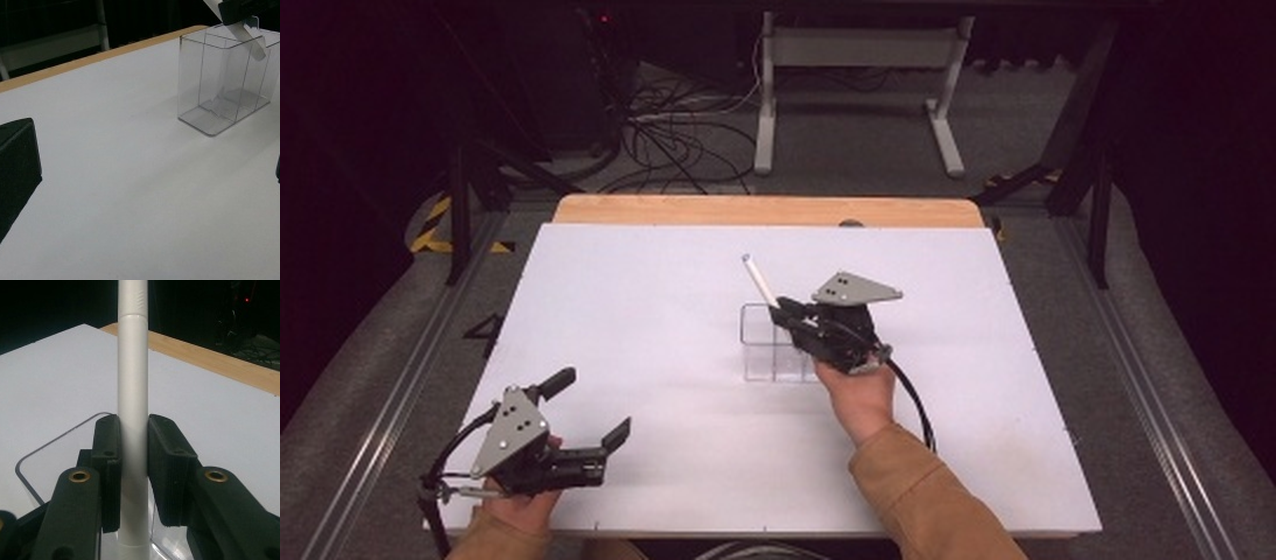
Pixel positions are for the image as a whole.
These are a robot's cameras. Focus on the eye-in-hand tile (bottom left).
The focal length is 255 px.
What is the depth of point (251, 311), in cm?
179.2
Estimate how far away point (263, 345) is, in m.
1.883
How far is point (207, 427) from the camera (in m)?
0.286
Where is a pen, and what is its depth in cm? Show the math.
Location: (133, 397)
Opposite edges: (119, 419), (147, 419)
Size in the image = 147 − 119 = 28 px
True size ≈ 1.0 cm
Depth = focal length × true size / size in the image = 255 × 1.0 / 28 = 9.1 cm
